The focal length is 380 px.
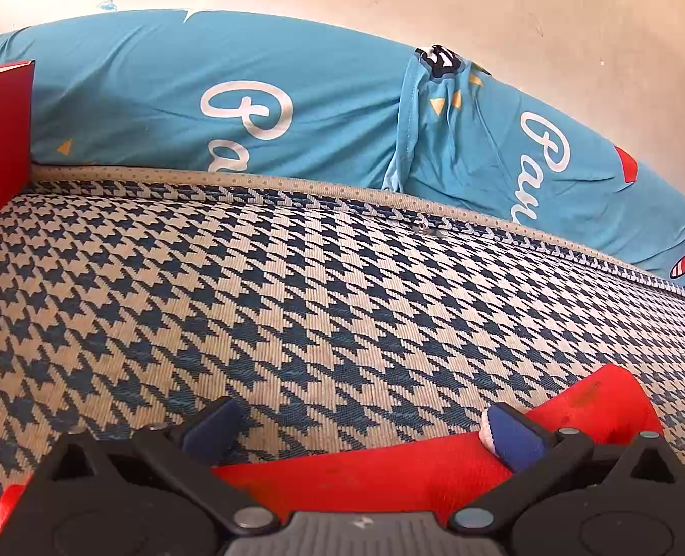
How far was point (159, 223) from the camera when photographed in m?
0.245

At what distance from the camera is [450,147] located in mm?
348

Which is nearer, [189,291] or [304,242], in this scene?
[189,291]

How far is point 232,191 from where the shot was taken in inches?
12.06

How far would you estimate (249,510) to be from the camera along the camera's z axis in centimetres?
5.8

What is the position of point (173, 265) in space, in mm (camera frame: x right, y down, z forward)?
(-101, -9, 210)

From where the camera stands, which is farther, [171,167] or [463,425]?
[171,167]

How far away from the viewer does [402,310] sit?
0.735ft

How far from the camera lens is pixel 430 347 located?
201 mm

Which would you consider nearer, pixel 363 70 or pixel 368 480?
pixel 368 480

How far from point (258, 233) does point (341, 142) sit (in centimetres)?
13.0

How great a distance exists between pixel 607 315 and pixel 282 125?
35.4 centimetres

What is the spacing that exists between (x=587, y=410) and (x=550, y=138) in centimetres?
35.7

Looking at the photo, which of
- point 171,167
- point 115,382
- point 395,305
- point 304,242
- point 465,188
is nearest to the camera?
point 115,382

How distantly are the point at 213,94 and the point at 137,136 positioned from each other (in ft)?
0.258

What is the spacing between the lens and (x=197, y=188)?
0.987 feet

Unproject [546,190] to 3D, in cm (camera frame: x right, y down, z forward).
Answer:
(23.7, -10.9, 38.8)

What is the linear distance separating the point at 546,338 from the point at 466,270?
3.29 inches

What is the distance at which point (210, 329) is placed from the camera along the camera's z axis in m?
0.176

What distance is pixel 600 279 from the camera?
1.226 feet

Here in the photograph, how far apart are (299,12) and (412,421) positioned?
1.385ft

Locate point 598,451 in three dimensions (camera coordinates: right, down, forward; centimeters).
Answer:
(7.6, 5.0, 8.3)

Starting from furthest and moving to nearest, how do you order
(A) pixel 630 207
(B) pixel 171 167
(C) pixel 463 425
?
(A) pixel 630 207 → (B) pixel 171 167 → (C) pixel 463 425
